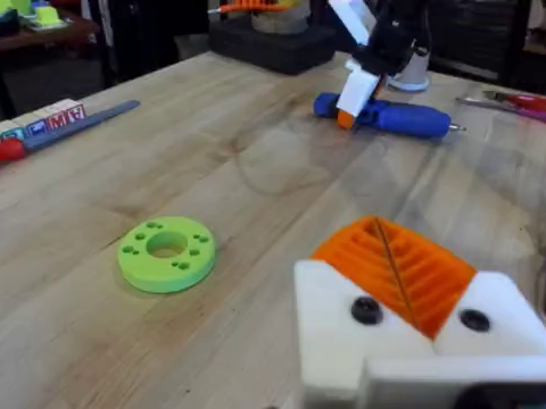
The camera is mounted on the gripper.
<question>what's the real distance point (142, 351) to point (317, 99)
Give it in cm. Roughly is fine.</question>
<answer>It comes to 49 cm.</answer>
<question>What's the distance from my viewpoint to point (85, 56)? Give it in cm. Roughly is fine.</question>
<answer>Looks like 346 cm.</answer>
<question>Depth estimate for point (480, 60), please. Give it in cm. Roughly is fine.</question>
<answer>I'd estimate 157 cm.</answer>
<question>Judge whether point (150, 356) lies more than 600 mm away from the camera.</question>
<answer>No.</answer>
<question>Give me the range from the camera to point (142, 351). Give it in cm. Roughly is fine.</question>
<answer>Around 32 cm.</answer>
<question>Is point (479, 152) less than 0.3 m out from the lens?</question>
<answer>No.</answer>
